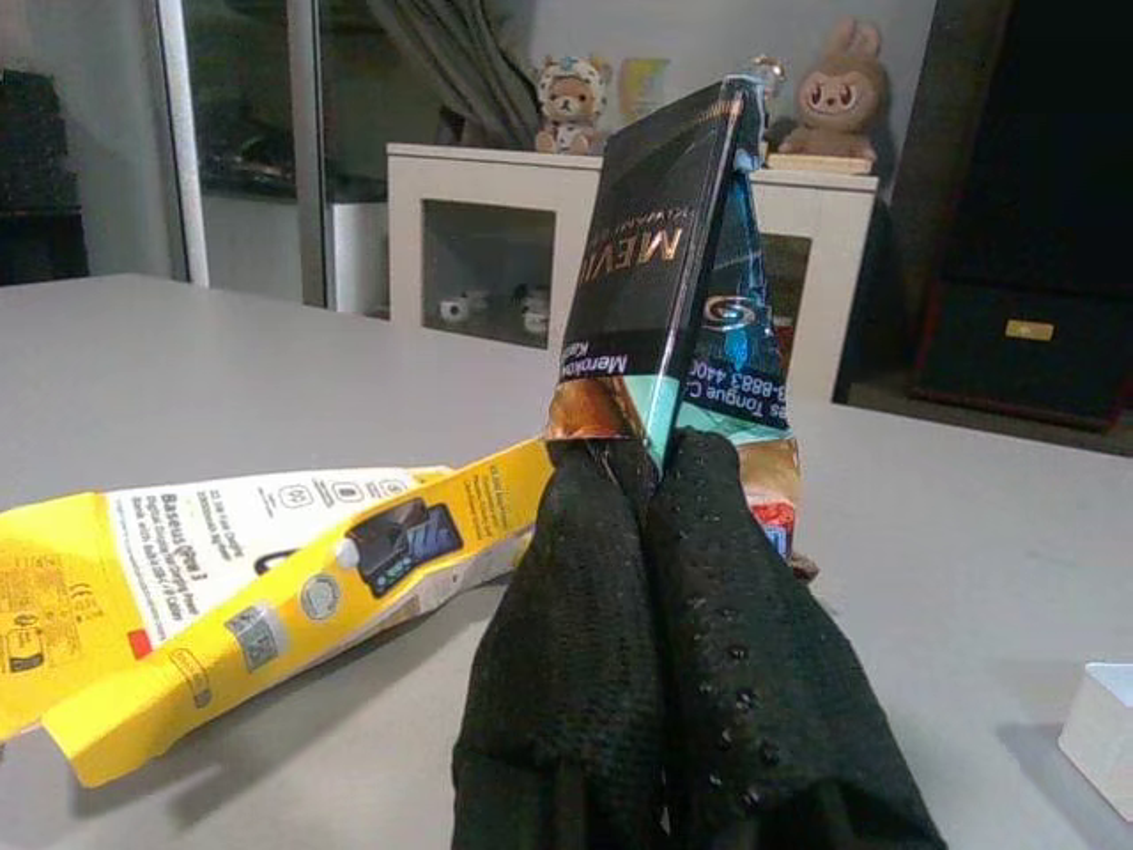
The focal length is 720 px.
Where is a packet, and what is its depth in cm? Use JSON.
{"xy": [447, 535], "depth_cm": 27.6}
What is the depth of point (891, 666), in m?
0.28
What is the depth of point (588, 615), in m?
0.06
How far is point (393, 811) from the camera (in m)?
0.20
